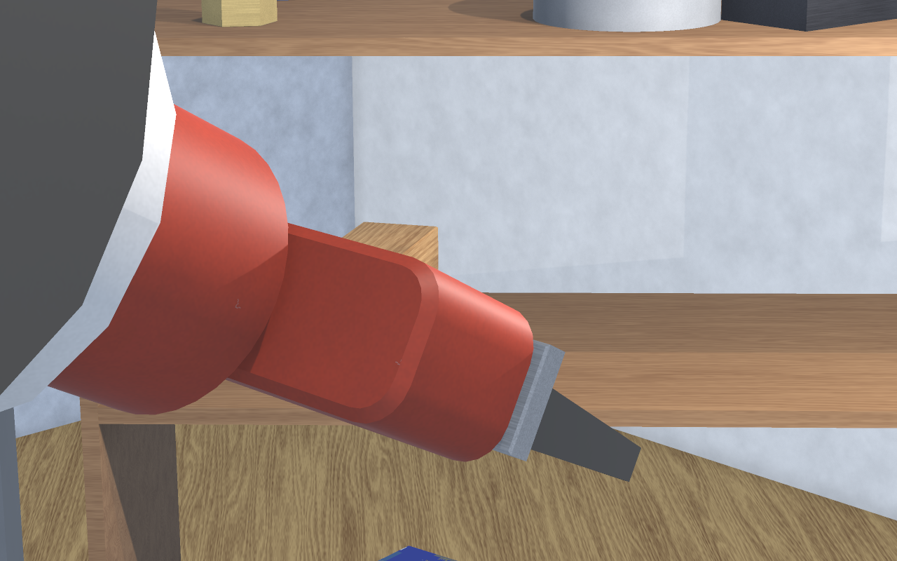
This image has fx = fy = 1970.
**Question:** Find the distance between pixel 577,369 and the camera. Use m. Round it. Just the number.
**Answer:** 1.2

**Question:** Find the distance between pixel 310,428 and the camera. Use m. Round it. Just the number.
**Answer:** 3.8

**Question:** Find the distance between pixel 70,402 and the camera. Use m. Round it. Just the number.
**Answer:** 3.8

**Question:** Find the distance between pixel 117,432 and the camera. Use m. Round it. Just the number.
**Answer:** 1.2

